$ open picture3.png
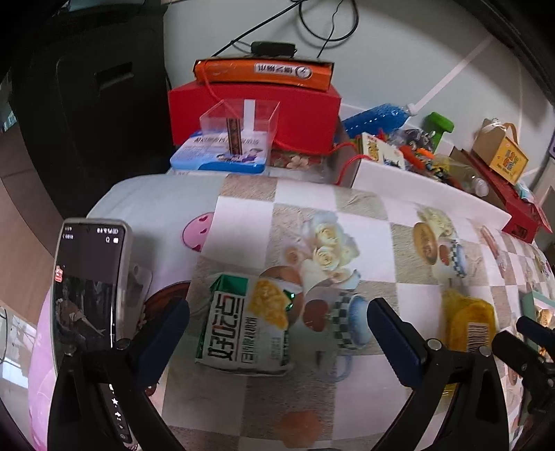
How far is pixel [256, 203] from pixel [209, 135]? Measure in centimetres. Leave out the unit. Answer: 14.1
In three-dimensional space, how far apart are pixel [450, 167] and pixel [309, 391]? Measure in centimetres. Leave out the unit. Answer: 59.8
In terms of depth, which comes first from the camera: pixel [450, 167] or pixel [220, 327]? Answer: pixel [220, 327]
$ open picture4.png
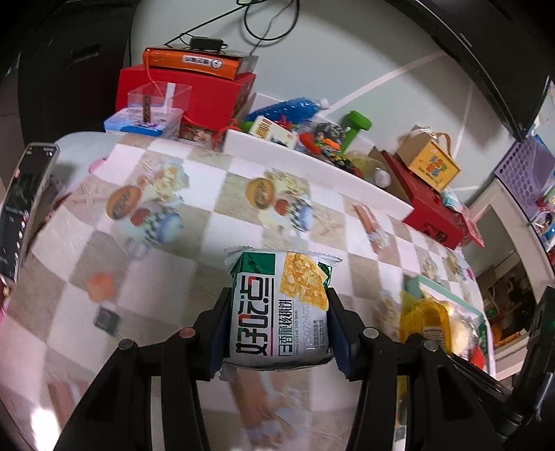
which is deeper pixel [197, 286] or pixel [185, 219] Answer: pixel [185, 219]
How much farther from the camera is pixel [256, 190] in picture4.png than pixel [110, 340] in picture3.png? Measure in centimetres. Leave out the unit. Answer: 18.6
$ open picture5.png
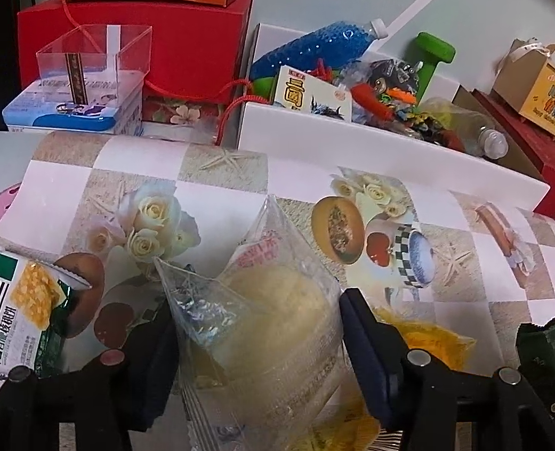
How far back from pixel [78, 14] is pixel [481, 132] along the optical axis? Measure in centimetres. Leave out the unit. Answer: 11.8
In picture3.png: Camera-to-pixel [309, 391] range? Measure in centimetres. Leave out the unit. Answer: 11.7
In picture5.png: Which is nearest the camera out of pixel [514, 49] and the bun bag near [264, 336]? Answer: bun bag near [264, 336]
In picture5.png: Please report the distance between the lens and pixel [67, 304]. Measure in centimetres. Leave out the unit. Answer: 13.6
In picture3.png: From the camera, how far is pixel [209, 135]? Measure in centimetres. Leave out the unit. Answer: 25.9
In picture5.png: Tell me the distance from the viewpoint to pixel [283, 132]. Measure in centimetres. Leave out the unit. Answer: 27.7
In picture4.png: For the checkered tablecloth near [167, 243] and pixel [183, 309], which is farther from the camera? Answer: checkered tablecloth near [167, 243]
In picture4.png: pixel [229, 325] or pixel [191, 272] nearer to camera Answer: pixel [229, 325]
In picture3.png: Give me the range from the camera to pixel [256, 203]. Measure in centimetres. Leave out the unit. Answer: 20.3
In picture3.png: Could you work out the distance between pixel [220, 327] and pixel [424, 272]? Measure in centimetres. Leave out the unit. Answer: 20.0
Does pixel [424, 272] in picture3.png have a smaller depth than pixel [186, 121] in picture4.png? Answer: Yes.
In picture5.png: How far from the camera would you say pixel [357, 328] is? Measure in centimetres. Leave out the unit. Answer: 9.5
